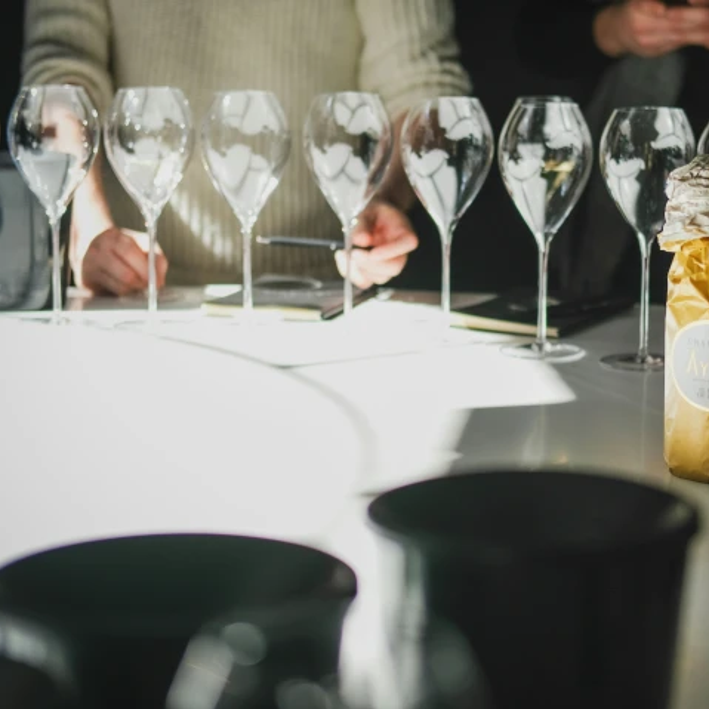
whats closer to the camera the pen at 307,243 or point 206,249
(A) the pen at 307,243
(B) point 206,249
A
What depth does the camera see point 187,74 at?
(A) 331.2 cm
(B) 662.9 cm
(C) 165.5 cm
A
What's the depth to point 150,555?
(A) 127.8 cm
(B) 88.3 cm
B
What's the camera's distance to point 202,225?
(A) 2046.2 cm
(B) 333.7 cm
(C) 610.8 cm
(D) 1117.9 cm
B
